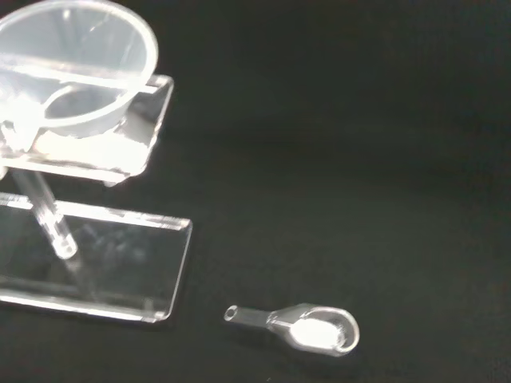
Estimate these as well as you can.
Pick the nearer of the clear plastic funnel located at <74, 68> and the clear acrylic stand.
The clear plastic funnel
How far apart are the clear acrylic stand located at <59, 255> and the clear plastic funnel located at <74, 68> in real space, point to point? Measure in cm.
19.2 cm
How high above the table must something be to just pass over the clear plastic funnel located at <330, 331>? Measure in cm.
2.3 cm
